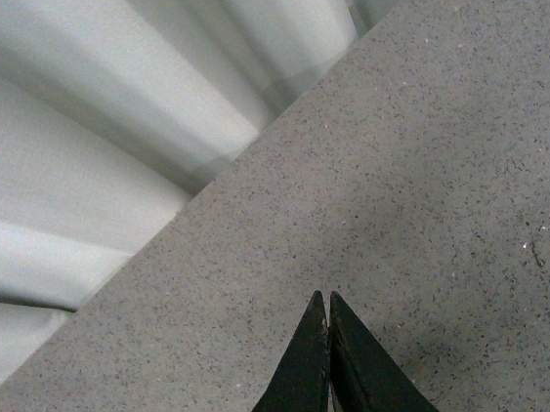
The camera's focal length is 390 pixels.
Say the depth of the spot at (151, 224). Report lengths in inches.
Around 14.2 in.
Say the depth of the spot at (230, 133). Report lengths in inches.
Around 13.8 in.
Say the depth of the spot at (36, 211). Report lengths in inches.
Around 10.8 in.
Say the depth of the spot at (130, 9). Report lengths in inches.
Around 9.0 in.
